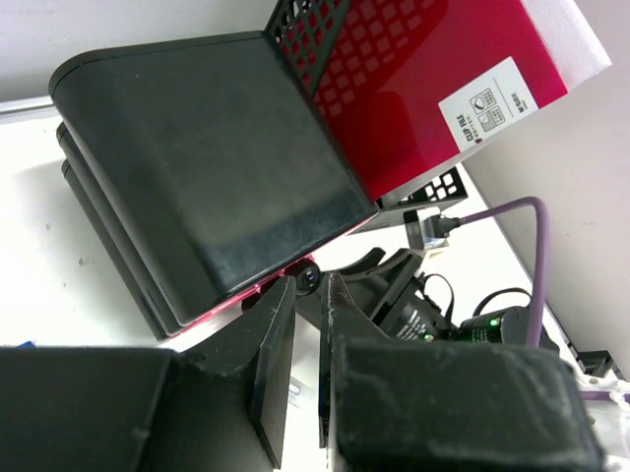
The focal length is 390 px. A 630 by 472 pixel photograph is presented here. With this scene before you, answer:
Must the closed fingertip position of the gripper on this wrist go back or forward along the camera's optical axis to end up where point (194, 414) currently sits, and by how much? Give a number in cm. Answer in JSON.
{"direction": "back", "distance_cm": 10.1}

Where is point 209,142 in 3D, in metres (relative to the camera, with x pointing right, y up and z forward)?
(-0.077, 0.070, 0.271)

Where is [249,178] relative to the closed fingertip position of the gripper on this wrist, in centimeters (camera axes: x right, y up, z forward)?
(-4.3, 6.2, 12.8)

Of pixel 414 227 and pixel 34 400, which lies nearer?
pixel 34 400

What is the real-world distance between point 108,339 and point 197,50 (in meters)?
0.269

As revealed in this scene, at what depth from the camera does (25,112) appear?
1.292ft

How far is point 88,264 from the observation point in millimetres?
371

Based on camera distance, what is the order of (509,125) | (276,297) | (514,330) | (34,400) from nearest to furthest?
(34,400), (276,297), (514,330), (509,125)

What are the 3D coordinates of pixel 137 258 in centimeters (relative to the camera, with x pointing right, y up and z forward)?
(-13.7, -1.3, 29.0)

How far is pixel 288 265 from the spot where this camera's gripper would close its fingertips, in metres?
0.149

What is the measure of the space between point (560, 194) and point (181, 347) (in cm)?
67.1

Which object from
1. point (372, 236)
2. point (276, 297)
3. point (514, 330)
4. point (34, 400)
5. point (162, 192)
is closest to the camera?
point (34, 400)

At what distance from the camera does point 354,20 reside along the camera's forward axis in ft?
1.297

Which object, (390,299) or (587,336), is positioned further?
(587,336)

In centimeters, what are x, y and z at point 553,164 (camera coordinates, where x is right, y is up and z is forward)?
(41.5, 13.5, 66.9)

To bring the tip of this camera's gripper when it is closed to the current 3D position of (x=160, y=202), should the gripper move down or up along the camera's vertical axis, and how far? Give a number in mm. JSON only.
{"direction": "up", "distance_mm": 41}

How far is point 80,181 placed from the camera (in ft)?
1.103

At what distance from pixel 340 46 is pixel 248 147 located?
0.202 m

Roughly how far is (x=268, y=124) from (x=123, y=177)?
0.374 ft

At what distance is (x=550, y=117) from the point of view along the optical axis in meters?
0.640

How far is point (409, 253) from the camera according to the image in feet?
1.060

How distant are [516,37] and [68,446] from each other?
385mm

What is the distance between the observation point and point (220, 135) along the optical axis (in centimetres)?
27.7

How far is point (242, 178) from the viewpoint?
0.900ft

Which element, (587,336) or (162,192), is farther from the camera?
(587,336)

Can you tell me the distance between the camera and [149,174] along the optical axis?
24.6 centimetres

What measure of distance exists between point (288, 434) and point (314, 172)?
0.925ft
